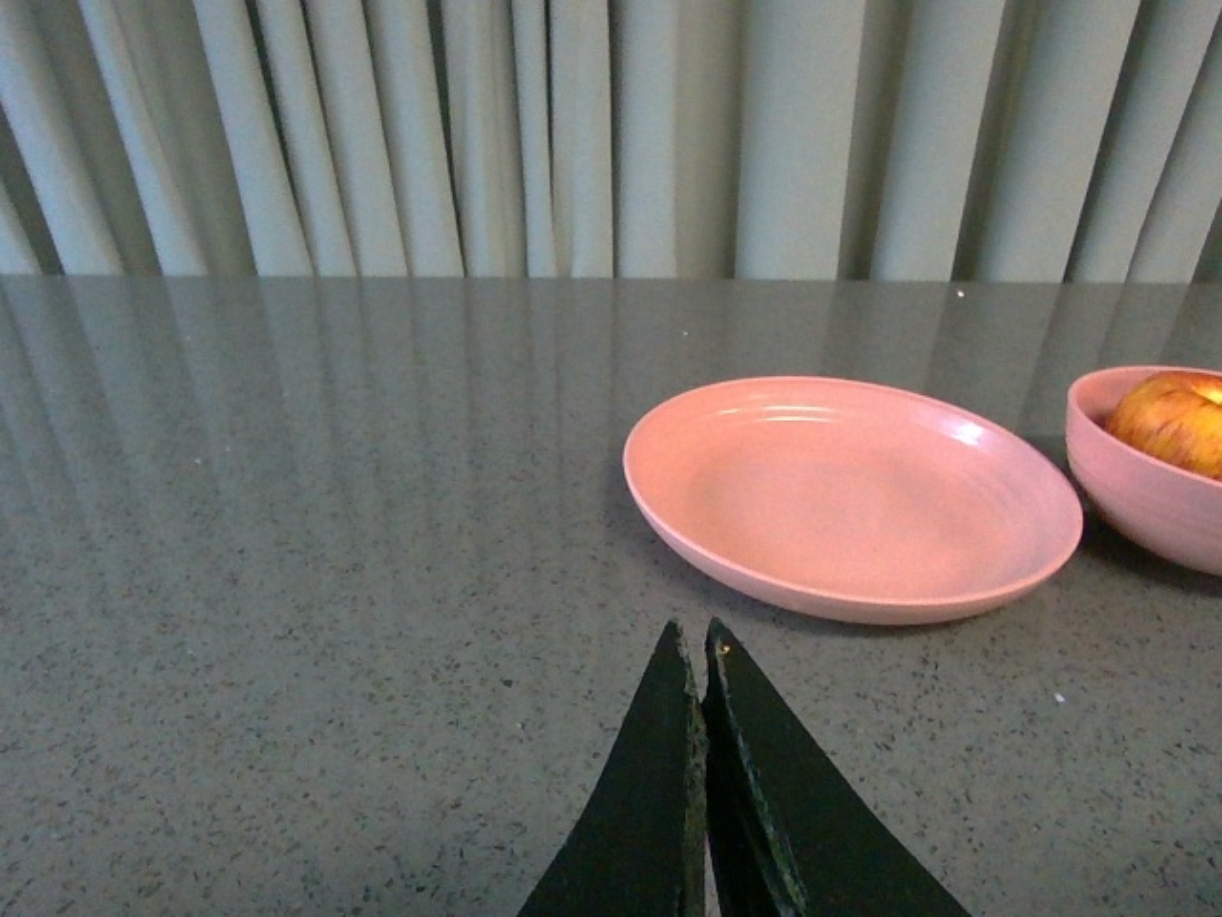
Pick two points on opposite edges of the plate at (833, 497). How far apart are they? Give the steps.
Real size ≈ 18.3 cm
Opposite edges: (625, 456), (1076, 546)
Size in pixels = √((1076 − 625)² + (546 − 456)²) = 460 px
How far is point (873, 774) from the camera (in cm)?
22.7
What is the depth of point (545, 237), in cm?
69.5
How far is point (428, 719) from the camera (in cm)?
24.5
